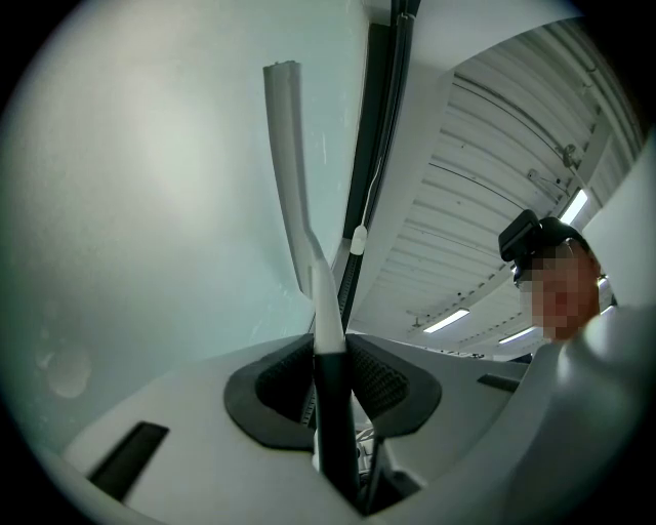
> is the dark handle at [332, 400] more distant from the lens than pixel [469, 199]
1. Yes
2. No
2
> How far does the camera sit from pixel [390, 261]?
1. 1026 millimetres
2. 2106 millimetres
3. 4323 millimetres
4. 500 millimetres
2
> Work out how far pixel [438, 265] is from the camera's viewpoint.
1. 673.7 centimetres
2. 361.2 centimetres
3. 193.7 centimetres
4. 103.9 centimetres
3
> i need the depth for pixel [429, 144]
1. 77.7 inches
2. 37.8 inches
2
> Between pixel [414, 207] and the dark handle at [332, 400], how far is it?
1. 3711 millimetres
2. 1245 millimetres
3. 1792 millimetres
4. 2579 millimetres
3
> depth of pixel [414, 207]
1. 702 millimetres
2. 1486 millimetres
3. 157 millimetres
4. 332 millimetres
2
